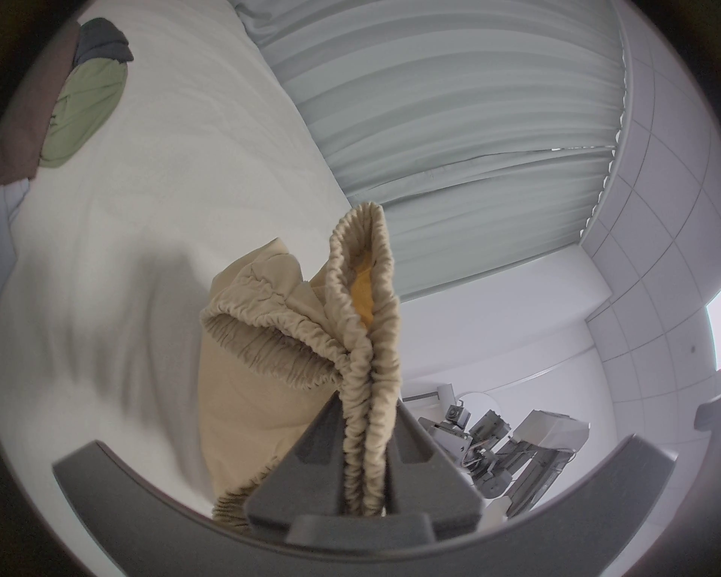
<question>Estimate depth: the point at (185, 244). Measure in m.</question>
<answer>0.179</answer>
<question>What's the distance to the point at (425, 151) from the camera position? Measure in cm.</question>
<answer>97.4</answer>
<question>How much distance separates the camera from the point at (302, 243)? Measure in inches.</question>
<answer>18.3</answer>
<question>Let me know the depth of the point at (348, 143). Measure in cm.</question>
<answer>91.1</answer>
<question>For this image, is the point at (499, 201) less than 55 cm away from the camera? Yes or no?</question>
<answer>no</answer>
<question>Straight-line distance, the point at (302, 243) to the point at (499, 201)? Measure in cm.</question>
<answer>152.5</answer>
